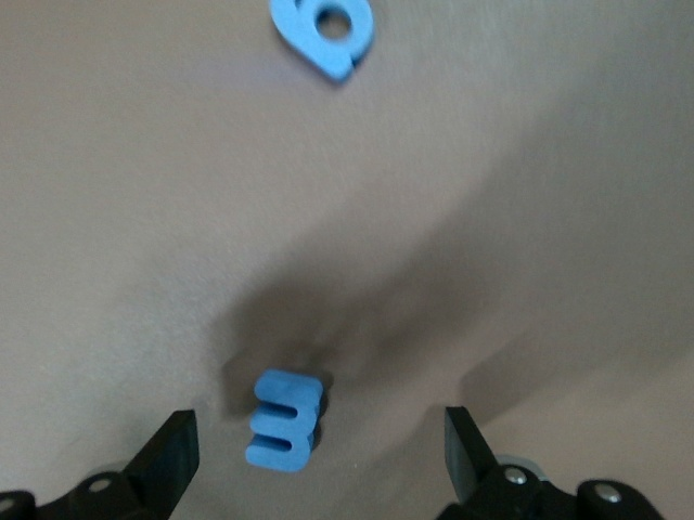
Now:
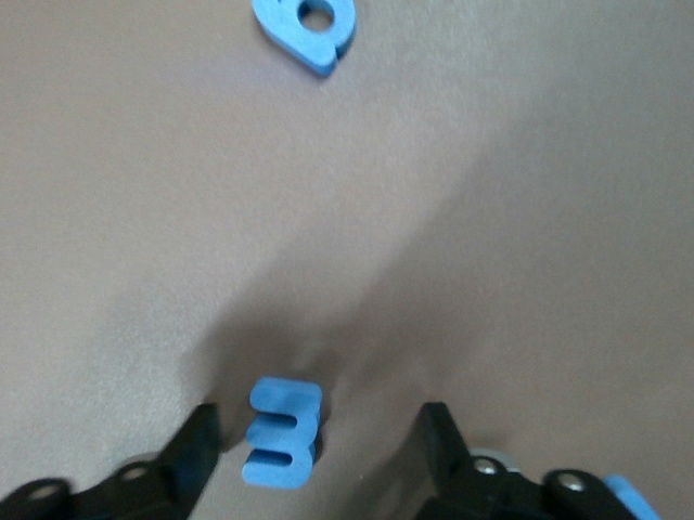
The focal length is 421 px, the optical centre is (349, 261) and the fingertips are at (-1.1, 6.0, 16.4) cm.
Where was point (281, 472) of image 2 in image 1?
[281, 457]
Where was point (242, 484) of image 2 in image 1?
[245, 464]
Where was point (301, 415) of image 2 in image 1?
[302, 407]
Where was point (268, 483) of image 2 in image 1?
[269, 465]
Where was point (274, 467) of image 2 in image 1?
[275, 452]
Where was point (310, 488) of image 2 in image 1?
[310, 470]
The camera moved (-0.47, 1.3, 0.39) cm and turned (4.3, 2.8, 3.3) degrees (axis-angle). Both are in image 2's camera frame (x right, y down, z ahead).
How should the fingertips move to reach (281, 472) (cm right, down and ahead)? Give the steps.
Same point in image 1: (281, 457)
Lens distortion: small
Without the rotation = (281, 457) rotated by (-4.3, -2.8, -3.3) degrees = (270, 503)
Parallax in y = 503 − 472 = 31 px
Pixels from centre = 503 − 261 = 242 px
Depth = (focal length × move down − pixels from centre × move ahead) / parallax = (421 × 1.3 − 242 × 0.39) / 31 = (547.3 − 94.38) / 31 = 452.92 / 31 = 14.6 cm
Right of the camera = (x − centre x) × depth / focal length = (281 − 349) × 14.6 / 421 = -2.4 cm
Down from the camera = (y − centre y) × depth / focal length = (472 − 261) × 14.6 / 421 = 7.3 cm
From the fingertips = (right, down, depth) − fingertips = (-2.4, 7.3, 14.6) − (-1.1, 6.0, 16.4) = (-1.3, 1.3, -1.8) cm
Would closing now pinch that exact spot? maybe
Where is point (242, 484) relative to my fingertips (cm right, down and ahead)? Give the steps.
Same point in image 1: (245, 464)
Lens distortion: small
Without the rotation = (245, 464) rotated by (-4.3, -2.8, -3.3) degrees = (232, 514)
Parallax in y = 514 − 484 = 30 px
Pixels from centre = 514 − 261 = 253 px
Depth = (focal length × move down − pixels from centre × move ahead) / parallax = (421 × 1.3 − 253 × 0.39) / 30 = (547.3 − 98.67) / 30 = 448.63 / 30 = 15.0 cm
Right of the camera = (x − centre x) × depth / focal length = (242 − 349) × 15.0 / 421 = -3.8 cm
Down from the camera = (y − centre y) × depth / focal length = (484 − 261) × 15.0 / 421 = 7.9 cm
From the fingertips = (right, down, depth) − fingertips = (-3.8, 7.9, 15.0) − (-1.1, 6.0, 16.4) = (-2.7, 1.9, -1.4) cm
Would closing now pinch that exact spot? maybe
